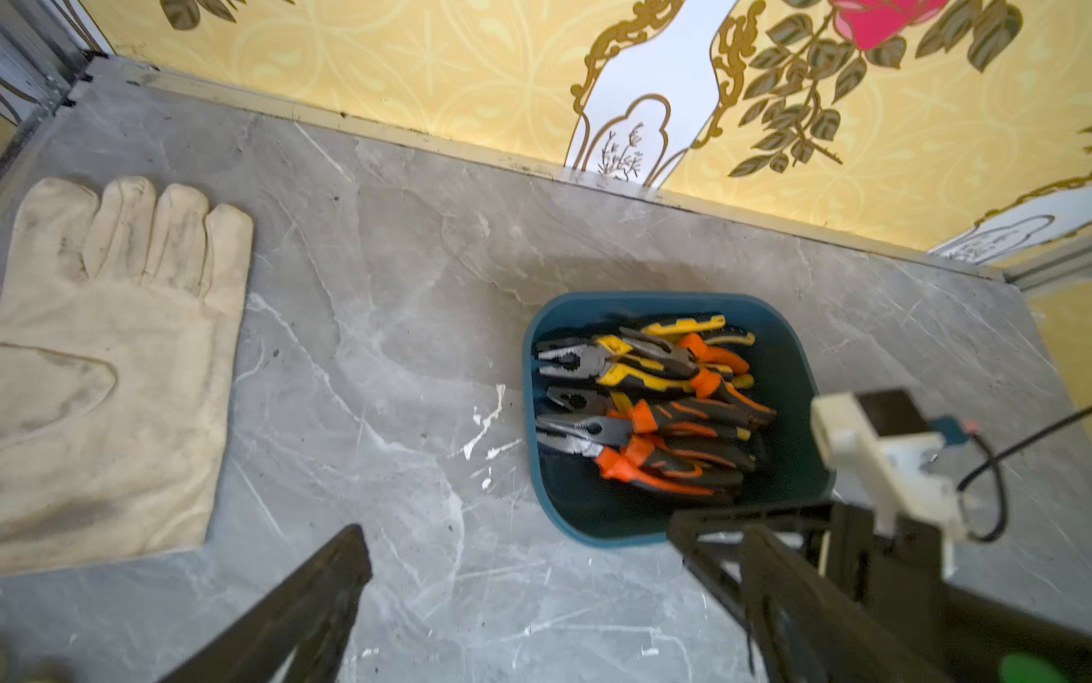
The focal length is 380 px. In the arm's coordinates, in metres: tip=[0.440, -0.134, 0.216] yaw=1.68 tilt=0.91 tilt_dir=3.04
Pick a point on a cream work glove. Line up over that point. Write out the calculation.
Cream work glove: pixel (106, 366)
Spot straight below the gripper: (477, 522)
Error right in the picture ≈ -0.247 m
Error up in the picture ≈ 0.089 m
Picture right, in the arm's axes = (cos(yaw), sin(yaw)) = (cos(1.68), sin(1.68)) = (-0.109, 0.994)
Picture up, in the arm's axes = (-sin(yaw), cos(yaw)) = (-0.994, -0.109)
Move = error right * picture right + error up * picture up = -0.247 * (-0.109, 0.994) + 0.089 * (-0.994, -0.109) = (-0.062, -0.255) m
Goal = tip + move = (0.440, -0.134) + (-0.062, -0.255) = (0.378, -0.389) m
Length of the move = sqrt((-0.062)^2 + (-0.255)^2) = 0.262 m
Lined up already (within 0.02 m)? 0.262 >= 0.02, so no
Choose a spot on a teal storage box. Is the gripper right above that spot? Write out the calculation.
Teal storage box: pixel (795, 378)
Spot straight below the gripper: (477, 522)
Error right in the picture ≈ 0.241 m
Error up in the picture ≈ 0.096 m
Picture right, in the arm's axes = (cos(yaw), sin(yaw)) = (cos(1.68), sin(1.68)) = (-0.109, 0.994)
Picture up, in the arm's axes = (-sin(yaw), cos(yaw)) = (-0.994, -0.109)
Move = error right * picture right + error up * picture up = 0.241 * (-0.109, 0.994) + 0.096 * (-0.994, -0.109) = (-0.122, 0.229) m
Goal = tip + move = (0.440, -0.134) + (-0.122, 0.229) = (0.318, 0.095) m
Length of the move = sqrt((-0.122)^2 + 0.229^2) = 0.259 m
Lined up (within 0.02 m)? 0.259 >= 0.02, so no
